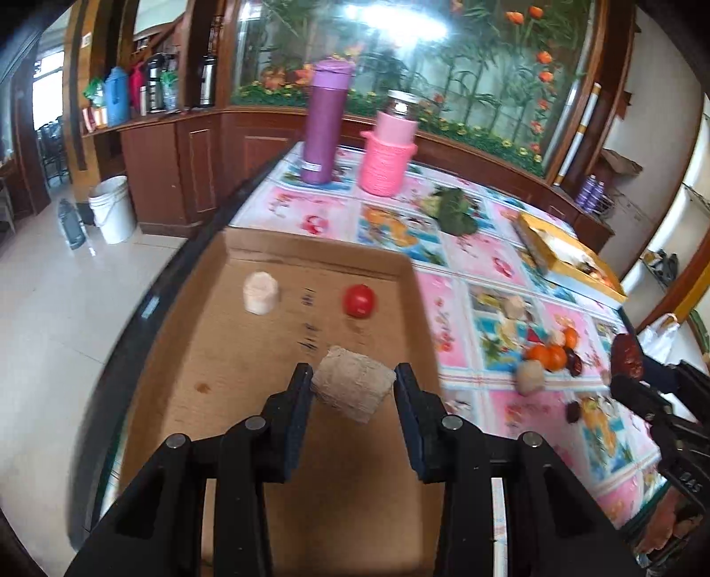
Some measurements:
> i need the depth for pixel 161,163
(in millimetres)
roughly 1018mm
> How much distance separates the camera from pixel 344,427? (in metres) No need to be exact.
roughly 0.19m
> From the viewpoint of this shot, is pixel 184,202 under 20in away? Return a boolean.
false
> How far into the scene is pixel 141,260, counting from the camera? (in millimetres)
roughly 1199mm
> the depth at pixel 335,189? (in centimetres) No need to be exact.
roughly 44cm
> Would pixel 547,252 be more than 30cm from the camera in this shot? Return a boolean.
true
